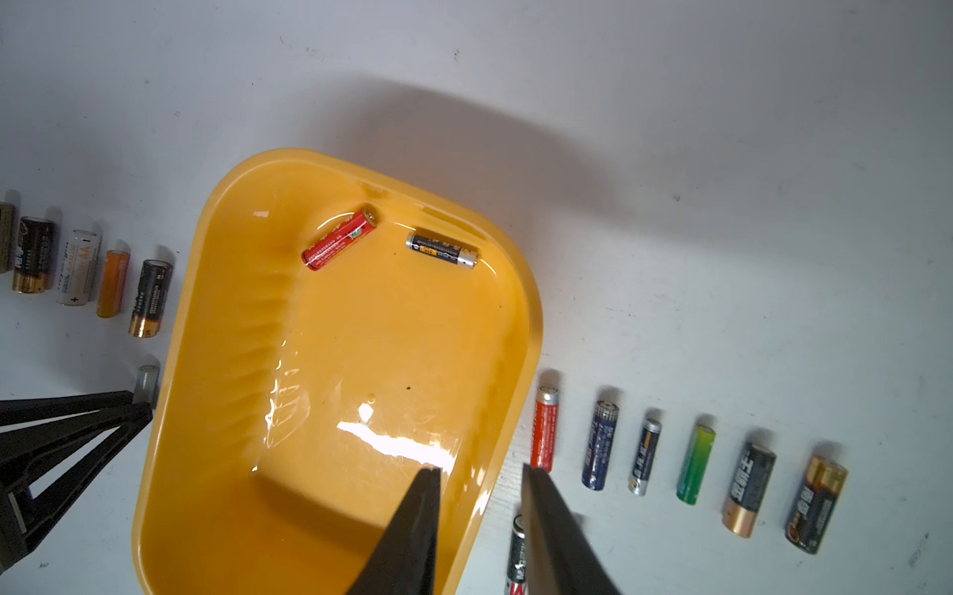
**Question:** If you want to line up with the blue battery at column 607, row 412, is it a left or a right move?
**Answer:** Right.

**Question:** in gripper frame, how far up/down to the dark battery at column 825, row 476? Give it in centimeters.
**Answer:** 7.6 centimetres down.

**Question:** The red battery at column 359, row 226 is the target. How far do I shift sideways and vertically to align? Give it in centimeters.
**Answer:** 6.9 centimetres to the left and 3.5 centimetres up.

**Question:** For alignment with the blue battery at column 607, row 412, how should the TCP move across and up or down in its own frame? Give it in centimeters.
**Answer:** 7.4 centimetres to the right and 5.3 centimetres down.

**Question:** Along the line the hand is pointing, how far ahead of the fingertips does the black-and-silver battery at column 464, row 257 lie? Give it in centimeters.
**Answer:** 11.8 centimetres.

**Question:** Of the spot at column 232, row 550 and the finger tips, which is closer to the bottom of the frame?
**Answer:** The spot at column 232, row 550.

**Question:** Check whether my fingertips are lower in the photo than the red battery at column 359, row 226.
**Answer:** Yes.

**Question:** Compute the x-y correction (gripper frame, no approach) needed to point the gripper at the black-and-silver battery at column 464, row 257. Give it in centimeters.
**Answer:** 0.8 centimetres to the left and 2.1 centimetres up.

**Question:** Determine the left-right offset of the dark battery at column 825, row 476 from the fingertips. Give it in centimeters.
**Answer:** 19.1 centimetres to the right.

